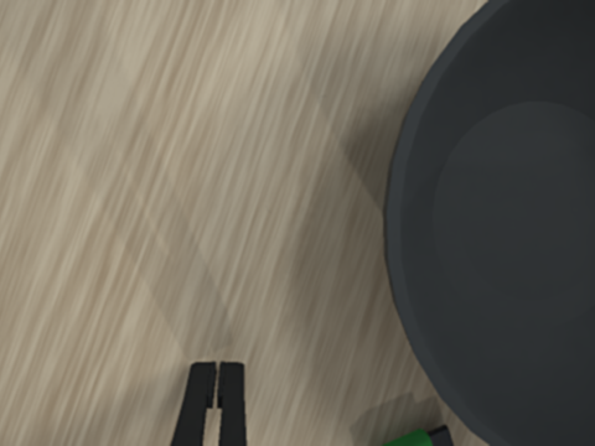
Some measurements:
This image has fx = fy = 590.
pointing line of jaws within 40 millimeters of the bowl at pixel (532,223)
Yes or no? no
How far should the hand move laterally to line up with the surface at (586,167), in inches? right by 4 inches
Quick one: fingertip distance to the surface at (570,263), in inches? approximately 4 inches
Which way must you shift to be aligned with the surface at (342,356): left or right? right
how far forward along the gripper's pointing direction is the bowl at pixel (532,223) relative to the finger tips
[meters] approximately 0.03 meters
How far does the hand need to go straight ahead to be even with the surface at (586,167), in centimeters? approximately 4 centimeters
